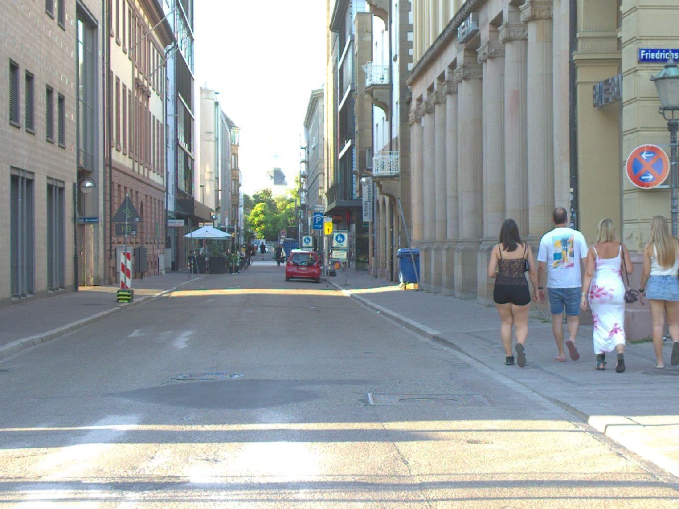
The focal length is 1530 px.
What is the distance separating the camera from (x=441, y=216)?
1915 inches

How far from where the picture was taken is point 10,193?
35429 millimetres

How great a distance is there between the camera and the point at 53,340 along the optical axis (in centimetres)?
2529

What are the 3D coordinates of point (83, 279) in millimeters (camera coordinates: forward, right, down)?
(47954, -8062, 792)

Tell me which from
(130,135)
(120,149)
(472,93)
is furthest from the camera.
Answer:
(130,135)

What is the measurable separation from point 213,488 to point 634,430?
373cm

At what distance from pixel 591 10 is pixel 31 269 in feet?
63.6

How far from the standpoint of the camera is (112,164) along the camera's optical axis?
184ft

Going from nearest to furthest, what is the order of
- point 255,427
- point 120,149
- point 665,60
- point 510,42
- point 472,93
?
1. point 255,427
2. point 665,60
3. point 510,42
4. point 472,93
5. point 120,149

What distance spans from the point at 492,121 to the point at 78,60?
1500 centimetres

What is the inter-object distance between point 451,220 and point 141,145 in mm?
25076

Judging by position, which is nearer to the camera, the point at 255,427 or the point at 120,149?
the point at 255,427

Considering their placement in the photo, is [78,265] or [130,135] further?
[130,135]

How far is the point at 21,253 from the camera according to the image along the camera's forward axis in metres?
36.8

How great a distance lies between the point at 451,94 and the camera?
45.4 meters

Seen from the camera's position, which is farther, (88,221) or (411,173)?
(411,173)

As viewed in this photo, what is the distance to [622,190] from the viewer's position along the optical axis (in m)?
24.7

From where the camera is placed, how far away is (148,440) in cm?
1118

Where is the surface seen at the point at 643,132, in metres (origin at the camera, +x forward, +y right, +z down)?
(21.22, 4.21, -1.68)

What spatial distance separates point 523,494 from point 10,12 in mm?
29200

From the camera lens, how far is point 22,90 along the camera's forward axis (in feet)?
122

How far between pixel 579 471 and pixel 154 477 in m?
2.70

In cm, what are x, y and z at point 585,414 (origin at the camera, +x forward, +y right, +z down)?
(1293, 208, 134)
